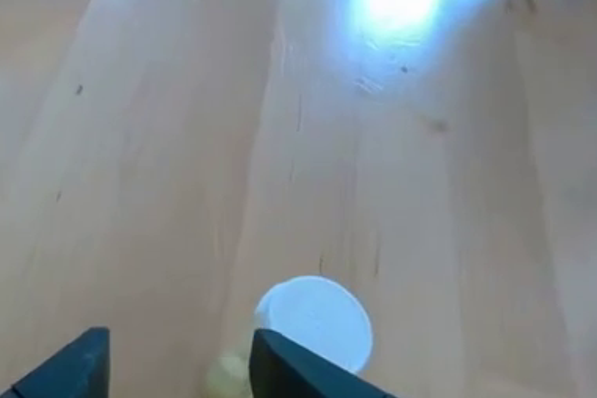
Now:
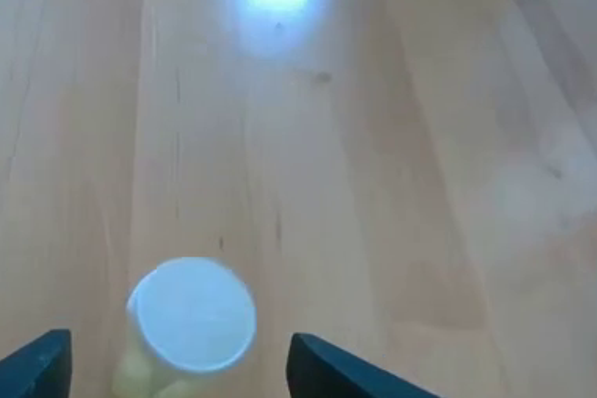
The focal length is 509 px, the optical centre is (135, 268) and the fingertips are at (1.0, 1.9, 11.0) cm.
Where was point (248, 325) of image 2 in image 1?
[365, 348]
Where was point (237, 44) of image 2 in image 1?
[360, 80]
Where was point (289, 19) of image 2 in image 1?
[413, 62]
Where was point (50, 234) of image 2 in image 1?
[164, 235]
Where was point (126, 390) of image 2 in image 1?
[218, 389]
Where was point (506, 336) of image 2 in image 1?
out of view
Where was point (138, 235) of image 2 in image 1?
[245, 250]
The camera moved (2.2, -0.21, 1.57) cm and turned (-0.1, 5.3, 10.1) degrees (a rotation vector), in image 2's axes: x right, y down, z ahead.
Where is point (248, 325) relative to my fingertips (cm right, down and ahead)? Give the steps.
In image 1: (365, 348)
Lens distortion: small
With the camera's turn undone = (365, 348) rotated by (0.1, -5.3, -10.1) degrees = (320, 308)
Disparity in x = 320 - 248 = 72 px
Pixels from centre = 320 - 135 = 185 px
Depth = (focal length * move right - pixels from centre * move ahead) / disparity = (509 * 2.2 - 185 * 1.57) / 72 = (1119.8 - 290.45) / 72 = 829.35 / 72 = 11.5 cm
Right of the camera = (x - centre x) * depth / focal length = (248 - 135) * 11.5 / 509 = 2.6 cm
Down from the camera = (y - centre y) * depth / focal length = (325 - 268) * 11.5 / 509 = 1.3 cm
From the fingertips = (right, down, depth) - fingertips = (2.6, 1.3, 11.5) - (1.0, 1.9, 11.0) = (1.6, -0.6, 0.5) cm
Between the fingers? maybe
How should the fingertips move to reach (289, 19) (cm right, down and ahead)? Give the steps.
In image 1: (413, 62)
Lens distortion: small, but the point shifts too little to triangulate reliably
Estimated depth ~ 27.2 cm
Right of the camera ~ 8.3 cm
Down from the camera ~ -13.5 cm
From the fingertips = (right, down, depth) - fingertips = (8.3, -13.5, 27.2) - (1.0, 1.9, 11.0) = (7.3, -15.4, 16.2) cm
Between the fingers? no
